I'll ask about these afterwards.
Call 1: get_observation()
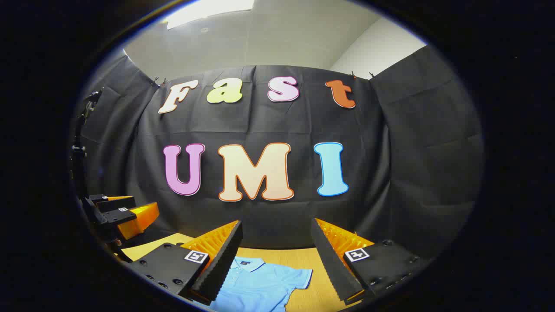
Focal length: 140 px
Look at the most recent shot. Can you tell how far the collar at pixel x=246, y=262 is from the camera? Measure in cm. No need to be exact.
approximately 43 centimeters

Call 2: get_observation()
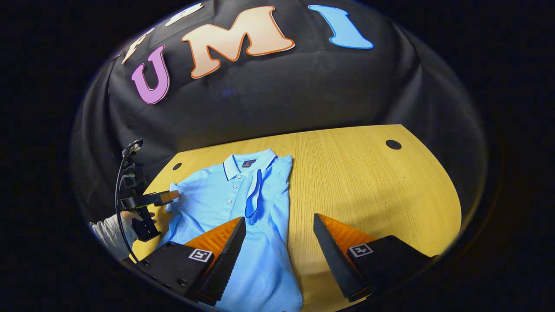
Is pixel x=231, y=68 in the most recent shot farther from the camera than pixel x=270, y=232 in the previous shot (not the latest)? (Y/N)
N

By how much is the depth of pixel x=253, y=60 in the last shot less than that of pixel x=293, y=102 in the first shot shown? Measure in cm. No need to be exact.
43 centimeters

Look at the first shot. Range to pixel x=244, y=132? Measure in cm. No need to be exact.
approximately 68 centimeters

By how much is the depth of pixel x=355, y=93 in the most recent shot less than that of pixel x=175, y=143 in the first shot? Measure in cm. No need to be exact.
21 centimeters

